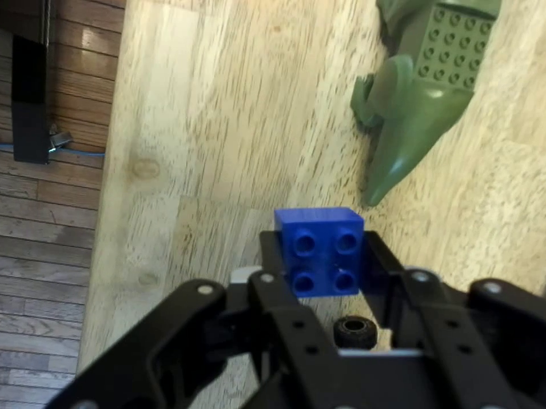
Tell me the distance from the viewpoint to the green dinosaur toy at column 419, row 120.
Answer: Roughly 21 cm.
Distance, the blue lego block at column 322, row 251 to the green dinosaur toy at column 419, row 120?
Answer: Roughly 9 cm.
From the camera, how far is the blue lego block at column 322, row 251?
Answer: Roughly 16 cm.
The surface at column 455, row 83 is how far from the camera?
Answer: Roughly 21 cm.
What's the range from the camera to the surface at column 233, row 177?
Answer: Roughly 25 cm.
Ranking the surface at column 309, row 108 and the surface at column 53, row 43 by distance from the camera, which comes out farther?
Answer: The surface at column 53, row 43.
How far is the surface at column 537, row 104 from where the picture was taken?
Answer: Roughly 28 cm.
